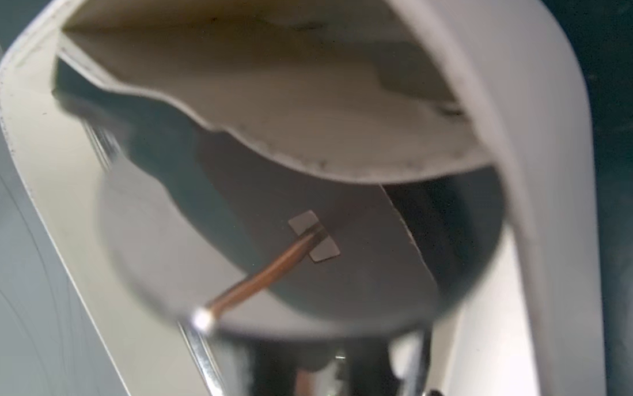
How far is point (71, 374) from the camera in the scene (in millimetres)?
568

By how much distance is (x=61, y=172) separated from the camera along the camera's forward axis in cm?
19.7

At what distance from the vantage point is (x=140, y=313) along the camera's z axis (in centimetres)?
23.5

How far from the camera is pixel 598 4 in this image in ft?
0.288

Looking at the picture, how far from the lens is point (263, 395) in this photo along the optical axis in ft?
0.288

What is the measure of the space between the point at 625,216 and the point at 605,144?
0.019 metres

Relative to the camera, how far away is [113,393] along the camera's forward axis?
0.616 m

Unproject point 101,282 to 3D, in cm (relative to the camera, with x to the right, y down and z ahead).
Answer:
(-11.7, 4.3, 21.9)

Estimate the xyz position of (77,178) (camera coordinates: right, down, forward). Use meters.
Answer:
(-0.120, -0.009, 0.202)

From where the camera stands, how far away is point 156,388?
0.247 metres

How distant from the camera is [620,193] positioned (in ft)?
0.323

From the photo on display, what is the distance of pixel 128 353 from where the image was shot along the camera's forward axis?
0.768ft

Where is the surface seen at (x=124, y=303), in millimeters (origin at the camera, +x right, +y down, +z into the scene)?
(-109, 56, 228)
